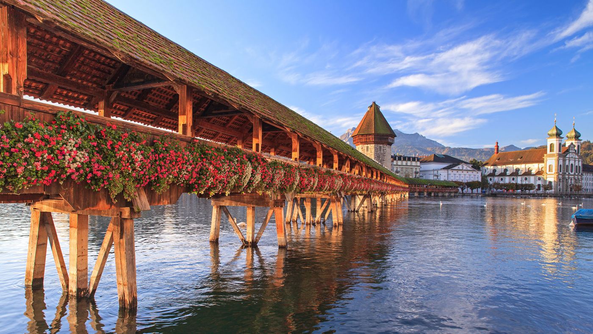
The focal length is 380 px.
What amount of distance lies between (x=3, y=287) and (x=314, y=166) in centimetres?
1186

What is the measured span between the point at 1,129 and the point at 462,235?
83.0 feet

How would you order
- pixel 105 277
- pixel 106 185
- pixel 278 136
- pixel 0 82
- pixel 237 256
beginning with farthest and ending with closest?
1. pixel 278 136
2. pixel 237 256
3. pixel 105 277
4. pixel 106 185
5. pixel 0 82

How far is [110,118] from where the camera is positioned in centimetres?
728

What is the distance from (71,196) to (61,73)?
507 centimetres

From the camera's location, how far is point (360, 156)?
99.2 ft

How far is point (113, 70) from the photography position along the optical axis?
10.8m

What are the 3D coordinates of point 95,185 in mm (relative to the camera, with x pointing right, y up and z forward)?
(-3637, -333, 6961)

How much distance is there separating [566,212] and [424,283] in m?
48.6

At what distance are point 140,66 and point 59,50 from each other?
2.74 meters

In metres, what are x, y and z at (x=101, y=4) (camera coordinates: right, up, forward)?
(-5.04, 4.21, 9.94)

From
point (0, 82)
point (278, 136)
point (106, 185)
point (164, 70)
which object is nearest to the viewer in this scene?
point (0, 82)

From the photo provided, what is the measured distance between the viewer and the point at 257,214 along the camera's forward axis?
1496 inches

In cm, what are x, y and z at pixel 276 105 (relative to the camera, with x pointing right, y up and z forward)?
(-95, 289, 1817)

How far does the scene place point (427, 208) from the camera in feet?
180

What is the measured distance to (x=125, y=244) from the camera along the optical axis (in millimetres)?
8180

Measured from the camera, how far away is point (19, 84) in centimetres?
609

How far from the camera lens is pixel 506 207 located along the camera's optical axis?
61.1 meters

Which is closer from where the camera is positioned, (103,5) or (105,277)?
(103,5)

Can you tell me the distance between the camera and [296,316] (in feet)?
30.8

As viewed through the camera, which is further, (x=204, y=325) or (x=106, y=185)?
(x=204, y=325)

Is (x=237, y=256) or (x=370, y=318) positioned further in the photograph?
(x=237, y=256)

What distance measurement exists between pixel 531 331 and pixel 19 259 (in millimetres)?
17048
